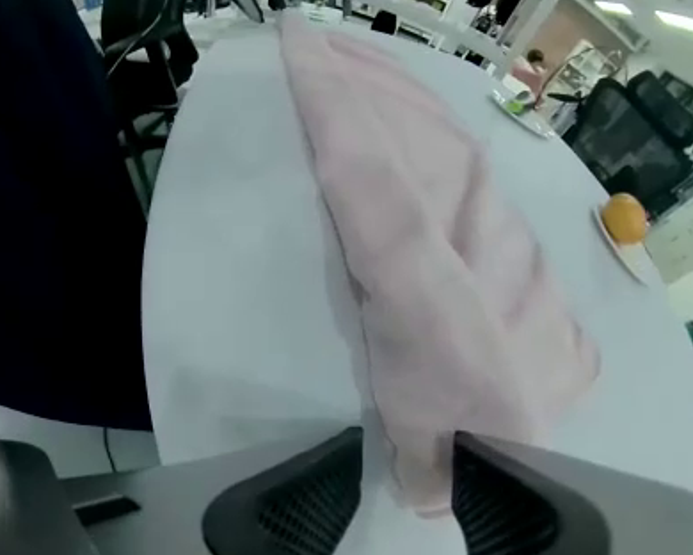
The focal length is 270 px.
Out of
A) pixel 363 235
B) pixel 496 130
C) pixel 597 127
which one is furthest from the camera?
pixel 597 127

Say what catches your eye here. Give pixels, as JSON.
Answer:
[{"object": "towel", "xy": [422, 248]}]

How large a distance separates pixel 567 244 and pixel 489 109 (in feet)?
0.980

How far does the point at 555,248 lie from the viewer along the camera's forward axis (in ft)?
0.713

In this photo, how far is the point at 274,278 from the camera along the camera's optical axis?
0.481 feet

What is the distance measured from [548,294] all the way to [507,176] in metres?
0.161

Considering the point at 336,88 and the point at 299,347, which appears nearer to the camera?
the point at 299,347

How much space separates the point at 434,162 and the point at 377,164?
7.1cm

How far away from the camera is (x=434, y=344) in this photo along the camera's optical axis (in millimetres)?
122

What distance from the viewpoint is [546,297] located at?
16.9 cm

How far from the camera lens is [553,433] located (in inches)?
4.74

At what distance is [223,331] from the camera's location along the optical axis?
5.03 inches

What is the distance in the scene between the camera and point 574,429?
123mm

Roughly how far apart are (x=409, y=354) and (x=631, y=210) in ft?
1.321

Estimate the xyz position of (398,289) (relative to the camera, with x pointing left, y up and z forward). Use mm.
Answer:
(-27, -6, 138)

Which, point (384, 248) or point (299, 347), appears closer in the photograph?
point (299, 347)

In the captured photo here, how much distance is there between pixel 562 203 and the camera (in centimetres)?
27.5

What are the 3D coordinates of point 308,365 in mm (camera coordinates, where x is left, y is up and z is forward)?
(19, -42, 126)
